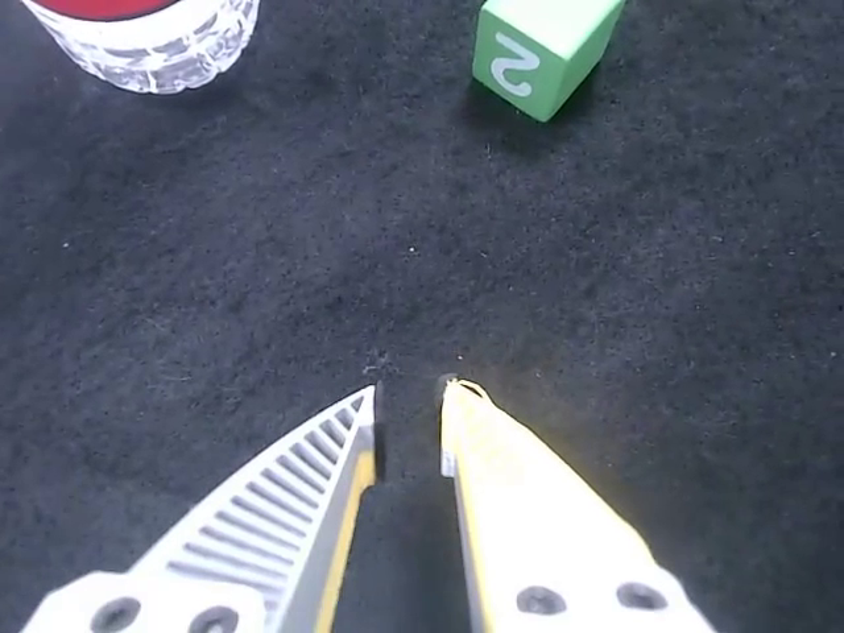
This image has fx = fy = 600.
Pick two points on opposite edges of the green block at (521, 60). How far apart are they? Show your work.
Real size ≈ 3.5 cm
Edge pixels: (474, 60), (598, 60)
Size in the image = 598 - 474 = 124 px
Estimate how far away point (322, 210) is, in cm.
16.6
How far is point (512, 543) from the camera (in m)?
0.085
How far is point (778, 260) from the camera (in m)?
0.163
